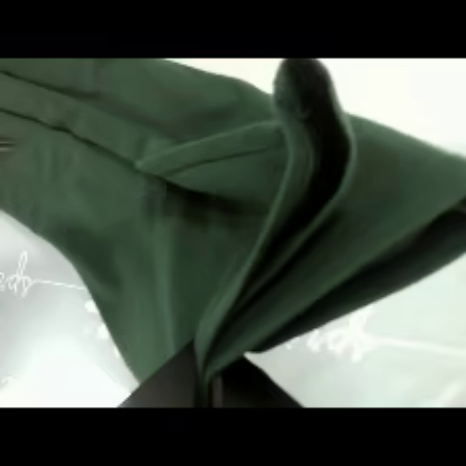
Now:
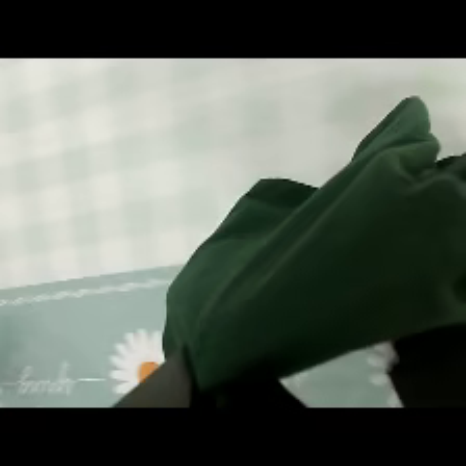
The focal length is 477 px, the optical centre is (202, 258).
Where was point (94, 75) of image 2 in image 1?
out of view
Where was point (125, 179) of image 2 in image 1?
out of view
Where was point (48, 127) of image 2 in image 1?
out of view
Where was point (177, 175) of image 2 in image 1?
out of view
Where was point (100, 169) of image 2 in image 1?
out of view
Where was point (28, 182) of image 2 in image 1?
out of view
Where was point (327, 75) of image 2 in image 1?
out of view
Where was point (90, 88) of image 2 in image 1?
out of view
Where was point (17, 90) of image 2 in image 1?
out of view
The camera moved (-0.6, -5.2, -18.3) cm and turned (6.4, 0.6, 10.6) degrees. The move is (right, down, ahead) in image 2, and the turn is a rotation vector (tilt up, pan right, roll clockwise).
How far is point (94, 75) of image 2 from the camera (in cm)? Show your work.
In image 1: out of view, so can't triangulate
Estimated depth ≈ 56.5 cm
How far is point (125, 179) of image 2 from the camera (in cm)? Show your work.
In image 1: out of view, so can't triangulate
Estimated depth ≈ 57.5 cm
